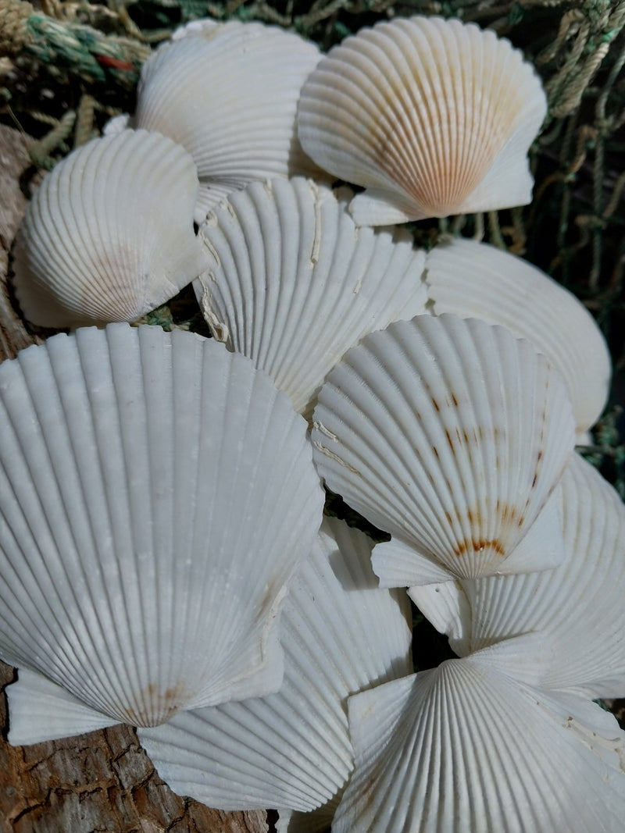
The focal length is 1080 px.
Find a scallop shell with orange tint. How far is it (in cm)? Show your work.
Location: (424, 120)
Edges: (299, 108), (537, 128)
Size in the image = sqrt((537 - 299)^2 + (128 - 108)^2) = 239 px
Actual size ≈ 5.2 cm
Depth = focal length * actual size / size in the image = 1080 * 5.2 / 239 = 23.5 cm
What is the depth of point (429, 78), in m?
0.230
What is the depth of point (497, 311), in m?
0.251
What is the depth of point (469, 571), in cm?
21.3
